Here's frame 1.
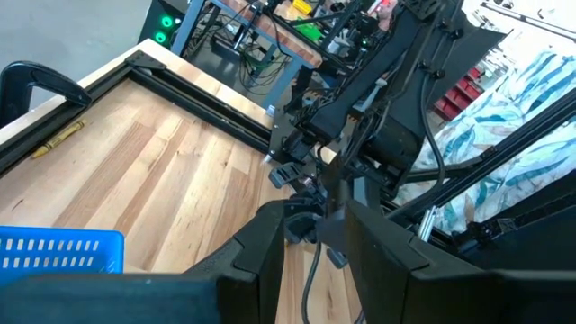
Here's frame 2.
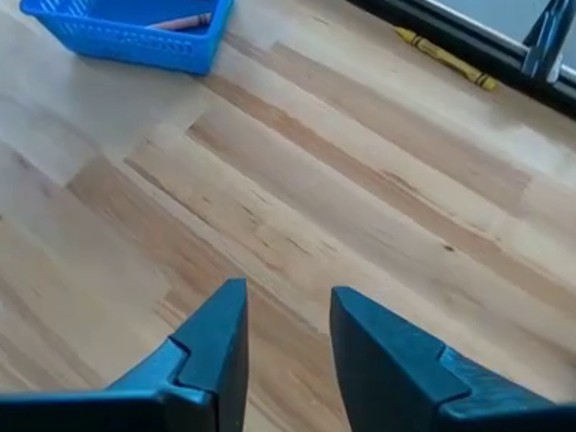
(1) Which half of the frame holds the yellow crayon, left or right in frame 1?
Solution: left
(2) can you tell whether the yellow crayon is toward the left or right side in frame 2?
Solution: right
